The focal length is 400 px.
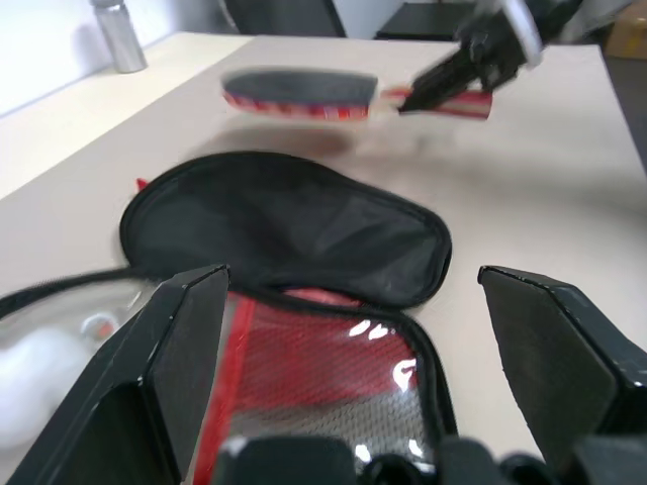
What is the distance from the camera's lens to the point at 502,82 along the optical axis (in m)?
0.335

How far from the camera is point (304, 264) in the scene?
0.944ft

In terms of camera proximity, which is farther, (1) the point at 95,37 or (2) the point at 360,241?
(1) the point at 95,37

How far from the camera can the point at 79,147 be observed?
0.485 m

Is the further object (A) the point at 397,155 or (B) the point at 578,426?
(A) the point at 397,155

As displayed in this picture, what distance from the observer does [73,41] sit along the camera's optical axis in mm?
667

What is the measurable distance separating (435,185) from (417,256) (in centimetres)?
11.0

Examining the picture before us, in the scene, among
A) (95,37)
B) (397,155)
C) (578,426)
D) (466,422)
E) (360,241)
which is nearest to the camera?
(578,426)

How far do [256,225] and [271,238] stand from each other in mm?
23

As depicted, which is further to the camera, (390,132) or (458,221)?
(390,132)

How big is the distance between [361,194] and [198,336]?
0.283 meters

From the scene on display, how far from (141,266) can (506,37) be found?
330 mm

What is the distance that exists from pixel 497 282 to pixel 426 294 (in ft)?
0.542

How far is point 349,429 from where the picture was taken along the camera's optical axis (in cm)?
20.1

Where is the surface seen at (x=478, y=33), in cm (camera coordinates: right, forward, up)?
(12.5, 32.0, 17.0)

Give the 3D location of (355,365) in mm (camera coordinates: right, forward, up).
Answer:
(18, 228, -69)

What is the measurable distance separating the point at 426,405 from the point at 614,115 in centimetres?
41.6

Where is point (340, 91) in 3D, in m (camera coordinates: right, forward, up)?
(0.016, 0.387, 0.148)

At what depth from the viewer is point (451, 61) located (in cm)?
34.5

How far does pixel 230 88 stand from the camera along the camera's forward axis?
1.294ft

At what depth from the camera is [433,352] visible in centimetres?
22.5

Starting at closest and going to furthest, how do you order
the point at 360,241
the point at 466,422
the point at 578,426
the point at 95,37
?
the point at 578,426 → the point at 466,422 → the point at 360,241 → the point at 95,37

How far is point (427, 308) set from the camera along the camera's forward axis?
26.3cm
